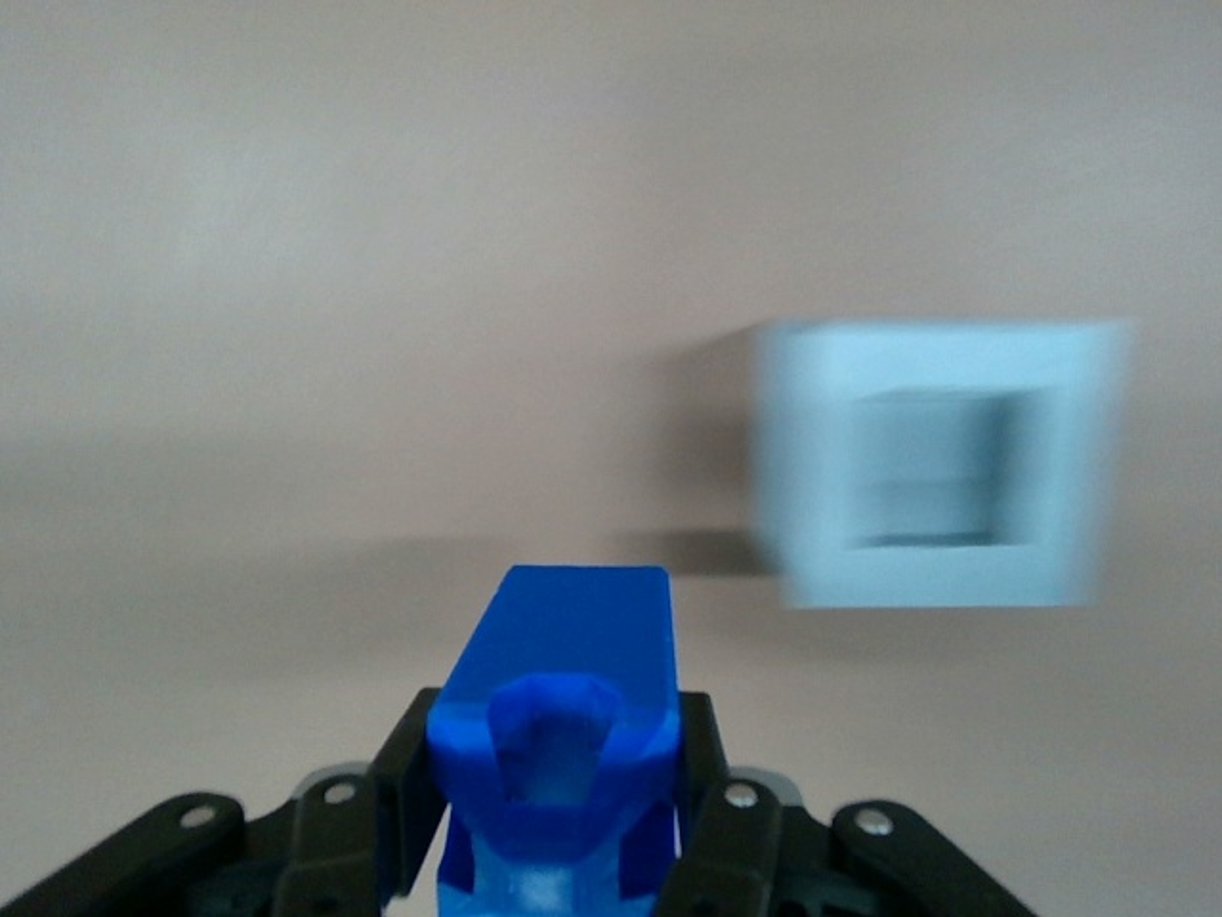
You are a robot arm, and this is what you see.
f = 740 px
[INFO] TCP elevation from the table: 16.7 centimeters
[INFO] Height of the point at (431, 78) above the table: 0.0 centimeters
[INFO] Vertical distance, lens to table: 30.9 centimeters
